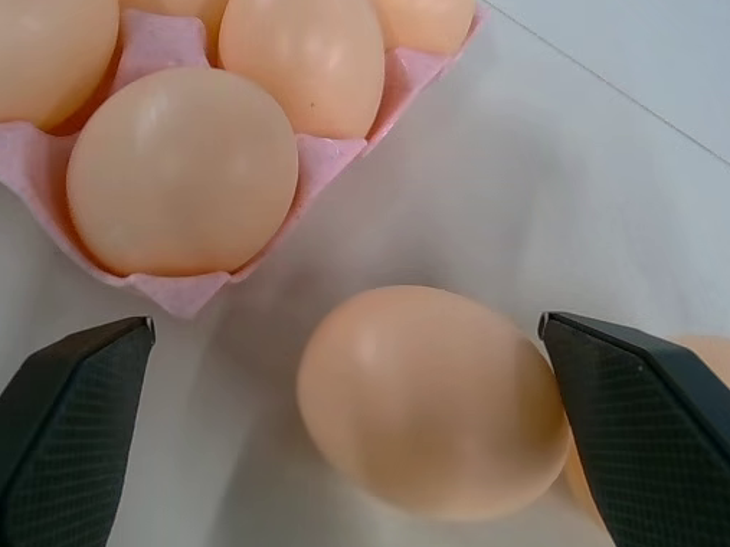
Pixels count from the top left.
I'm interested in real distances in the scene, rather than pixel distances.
- distance between the point at (461, 267) and the point at (81, 382): 9.9 centimeters
- line length the point at (275, 29) to the point at (557, 338): 7.9 centimeters
- the point at (81, 382)-the point at (275, 29) closer to camera: the point at (81, 382)
- the point at (461, 267) distance from viewpoint: 14.5 centimeters
- distance from camera to the point at (288, 151): 10.2 centimeters
- range the point at (210, 445) to the point at (288, 151): 5.6 centimeters
